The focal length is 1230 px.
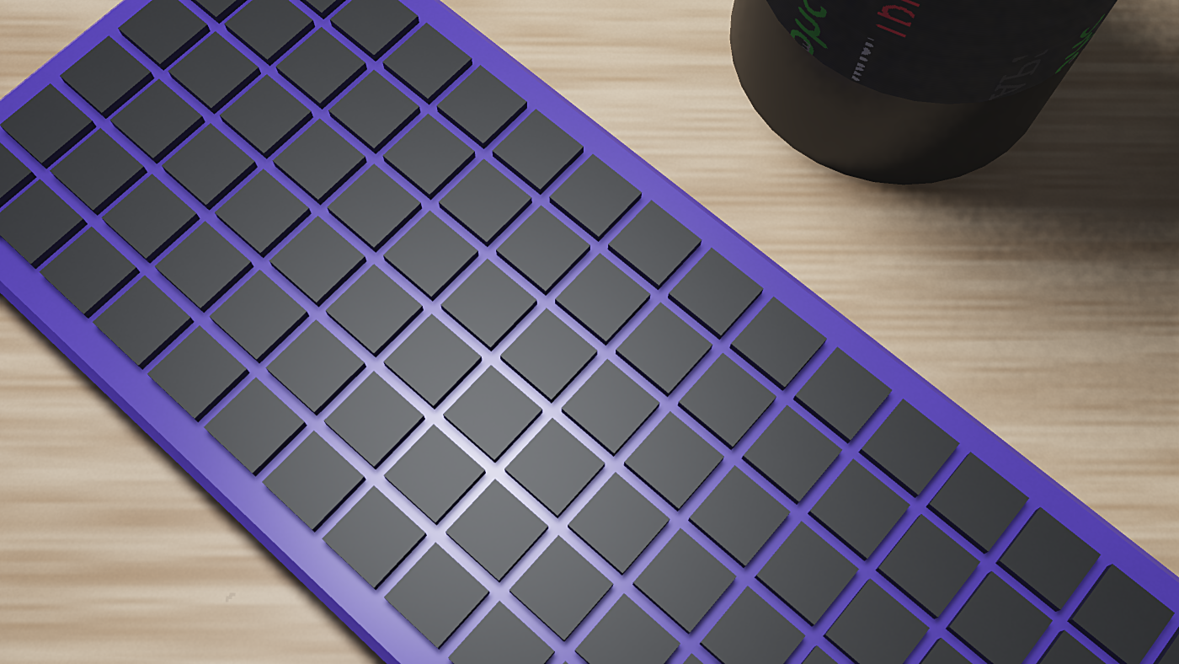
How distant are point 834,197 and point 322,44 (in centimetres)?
13.7

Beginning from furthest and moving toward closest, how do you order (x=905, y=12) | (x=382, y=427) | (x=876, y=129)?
(x=876, y=129) > (x=382, y=427) > (x=905, y=12)

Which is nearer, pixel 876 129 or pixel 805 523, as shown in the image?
pixel 805 523

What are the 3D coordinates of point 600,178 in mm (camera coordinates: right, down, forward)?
(3, -38, 301)

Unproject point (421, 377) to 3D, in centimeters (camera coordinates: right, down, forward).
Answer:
(-3.9, 1.0, 28.2)

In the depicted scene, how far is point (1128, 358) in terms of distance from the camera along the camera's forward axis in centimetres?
30.5

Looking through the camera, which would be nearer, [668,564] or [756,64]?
[668,564]

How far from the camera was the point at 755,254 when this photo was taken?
0.30m

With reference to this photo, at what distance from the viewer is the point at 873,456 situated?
0.911 feet

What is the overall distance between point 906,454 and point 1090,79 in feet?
0.42

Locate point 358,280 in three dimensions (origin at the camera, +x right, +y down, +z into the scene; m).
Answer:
(-0.055, -0.012, 0.290)

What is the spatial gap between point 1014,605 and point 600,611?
90 mm

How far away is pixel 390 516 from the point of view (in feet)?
0.89

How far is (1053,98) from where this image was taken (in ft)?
1.09

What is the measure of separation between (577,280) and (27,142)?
0.14 m

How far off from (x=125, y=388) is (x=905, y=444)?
179 millimetres

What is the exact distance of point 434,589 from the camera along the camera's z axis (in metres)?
0.27

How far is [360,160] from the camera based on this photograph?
30.2cm

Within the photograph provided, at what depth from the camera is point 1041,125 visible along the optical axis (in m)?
0.33

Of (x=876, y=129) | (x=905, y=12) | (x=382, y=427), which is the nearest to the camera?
(x=905, y=12)

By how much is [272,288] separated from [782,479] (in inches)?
4.97

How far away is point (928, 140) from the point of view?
0.30m
